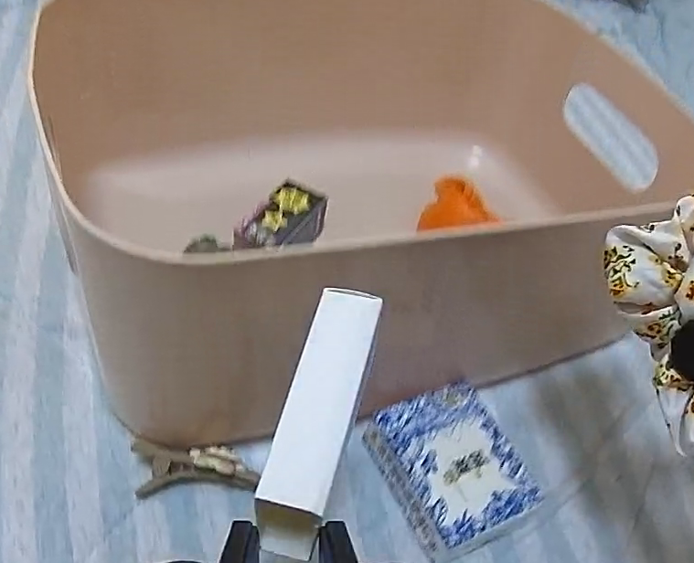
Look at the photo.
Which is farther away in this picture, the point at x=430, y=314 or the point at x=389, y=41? the point at x=389, y=41
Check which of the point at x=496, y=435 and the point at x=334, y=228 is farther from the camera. the point at x=334, y=228
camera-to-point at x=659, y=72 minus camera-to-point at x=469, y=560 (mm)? ~392 millimeters
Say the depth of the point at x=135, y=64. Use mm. ~318 millimeters
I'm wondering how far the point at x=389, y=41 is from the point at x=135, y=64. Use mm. ~142 millimeters
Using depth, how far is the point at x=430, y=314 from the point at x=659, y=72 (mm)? ~554 millimeters
